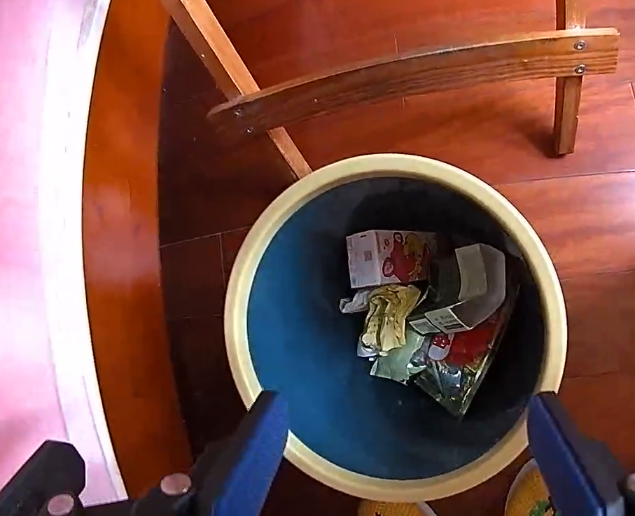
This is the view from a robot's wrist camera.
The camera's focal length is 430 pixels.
Q1. In this picture, how far from the camera is the crumpled yellow wrapper seen at [388, 318]? Answer in centimetres. Number only.
A1. 39.6

Q2. What's the depth to the surface at [127, 349]? Answer in centimetres. Number only.
A2. 41.1

Q3. Give me the range from the camera to the foil packet seen at [454, 370]. Answer in centimetres. Number only.
A3. 37.6

Q4. What is the distance between the crumpled yellow wrapper seen at [388, 318] and the foil packet seen at [454, 370], measured point to point? Answer in centimetres. Number only.
A4. 7.9

Q5. please estimate depth for the dark green carton seen at [470, 278]
Answer in centimetres. Number only.
A5. 36.3

Q6. what's the real distance the dark green carton seen at [470, 278] to the surface at [295, 162]
Answer in centimetres. Number only.
A6. 26.4

Q7. Please tell me the depth of the surface at [607, 138] as seen from the camera. Answer in centimetres. Number only.
A7. 40.4

Q8. Depth estimate for the surface at [92, 76], please. Answer in centimetres. Number only.
A8. 37.3

